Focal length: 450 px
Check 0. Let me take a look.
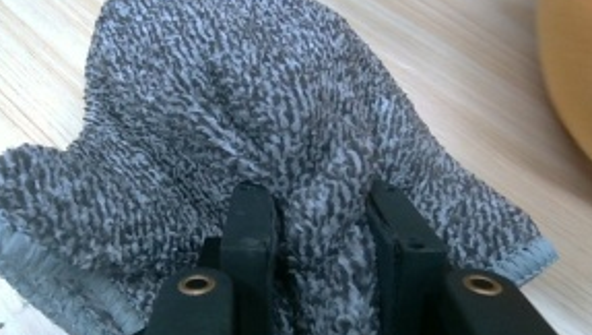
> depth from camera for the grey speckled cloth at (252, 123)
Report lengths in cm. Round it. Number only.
9
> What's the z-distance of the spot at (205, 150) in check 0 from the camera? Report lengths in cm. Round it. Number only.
10
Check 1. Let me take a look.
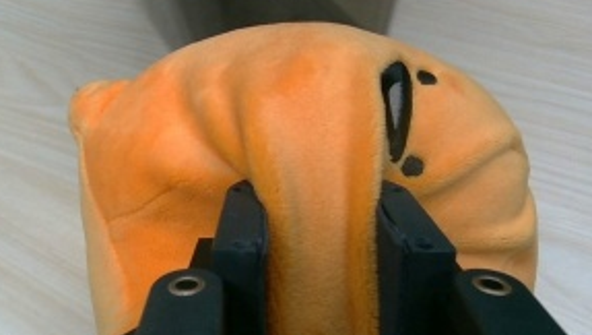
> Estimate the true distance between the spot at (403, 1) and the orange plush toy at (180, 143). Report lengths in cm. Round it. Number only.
28
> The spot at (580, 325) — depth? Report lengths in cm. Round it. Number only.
20
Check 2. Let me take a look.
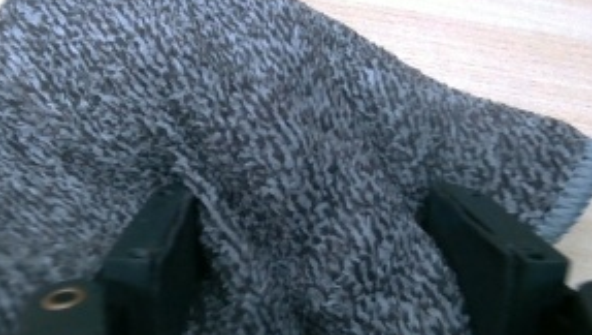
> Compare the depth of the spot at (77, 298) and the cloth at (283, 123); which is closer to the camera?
spot at (77, 298)
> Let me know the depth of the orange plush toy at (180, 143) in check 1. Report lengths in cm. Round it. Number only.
12
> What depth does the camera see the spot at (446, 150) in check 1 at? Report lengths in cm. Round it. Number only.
12
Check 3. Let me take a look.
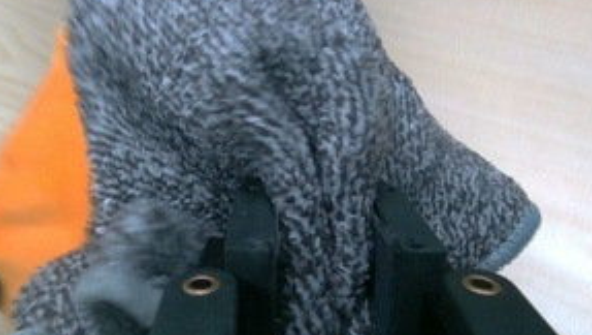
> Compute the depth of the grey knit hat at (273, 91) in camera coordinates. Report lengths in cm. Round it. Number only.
9
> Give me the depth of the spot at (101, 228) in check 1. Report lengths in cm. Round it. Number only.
13
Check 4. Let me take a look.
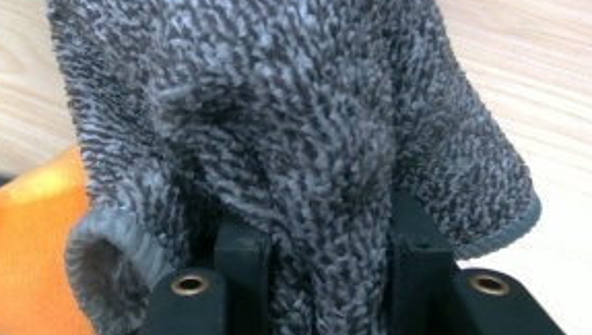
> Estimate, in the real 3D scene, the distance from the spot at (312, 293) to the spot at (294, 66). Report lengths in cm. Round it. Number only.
4
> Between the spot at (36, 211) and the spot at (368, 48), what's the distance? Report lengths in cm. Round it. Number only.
10
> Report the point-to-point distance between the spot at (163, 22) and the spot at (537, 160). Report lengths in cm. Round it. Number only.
24
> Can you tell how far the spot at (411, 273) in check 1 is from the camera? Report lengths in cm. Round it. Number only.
7
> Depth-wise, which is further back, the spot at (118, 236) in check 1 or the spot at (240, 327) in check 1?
spot at (118, 236) in check 1
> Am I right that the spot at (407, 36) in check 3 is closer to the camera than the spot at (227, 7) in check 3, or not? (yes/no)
no
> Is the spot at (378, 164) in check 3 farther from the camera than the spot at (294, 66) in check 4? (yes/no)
yes
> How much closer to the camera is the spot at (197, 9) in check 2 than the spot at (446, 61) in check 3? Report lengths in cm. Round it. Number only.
17
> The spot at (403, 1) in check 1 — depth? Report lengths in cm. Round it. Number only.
34
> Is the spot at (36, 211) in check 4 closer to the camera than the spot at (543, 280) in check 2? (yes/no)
no
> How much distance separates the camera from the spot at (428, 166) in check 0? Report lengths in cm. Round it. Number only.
11
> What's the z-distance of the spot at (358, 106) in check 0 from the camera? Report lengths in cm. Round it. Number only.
10
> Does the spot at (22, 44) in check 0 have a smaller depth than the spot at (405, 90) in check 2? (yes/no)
no
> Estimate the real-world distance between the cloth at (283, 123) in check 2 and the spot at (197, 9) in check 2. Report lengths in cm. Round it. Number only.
3
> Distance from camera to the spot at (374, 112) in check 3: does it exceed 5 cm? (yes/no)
yes
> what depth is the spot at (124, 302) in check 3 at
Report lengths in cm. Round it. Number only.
8
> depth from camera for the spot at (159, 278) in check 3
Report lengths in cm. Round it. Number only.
9
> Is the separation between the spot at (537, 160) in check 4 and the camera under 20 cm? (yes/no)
no
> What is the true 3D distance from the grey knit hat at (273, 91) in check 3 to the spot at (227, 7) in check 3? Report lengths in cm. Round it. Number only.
2
